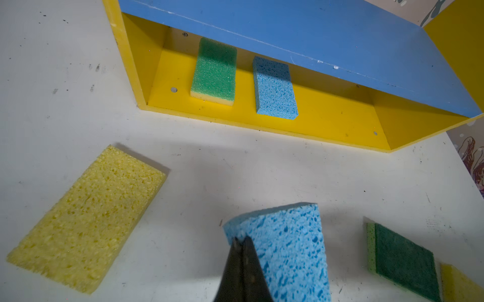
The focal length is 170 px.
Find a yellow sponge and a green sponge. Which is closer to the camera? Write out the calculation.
Yellow sponge: pixel (69, 249), depth ≈ 16.1 cm
Green sponge: pixel (214, 77), depth ≈ 27.7 cm
Depths: 16.1 < 27.7
Closer to the camera: yellow sponge
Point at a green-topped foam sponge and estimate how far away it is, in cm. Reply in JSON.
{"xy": [399, 259], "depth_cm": 26.2}
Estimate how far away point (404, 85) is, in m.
0.220
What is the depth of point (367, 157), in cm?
35.8
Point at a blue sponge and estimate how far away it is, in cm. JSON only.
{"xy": [276, 104], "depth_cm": 30.0}
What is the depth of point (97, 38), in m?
0.278
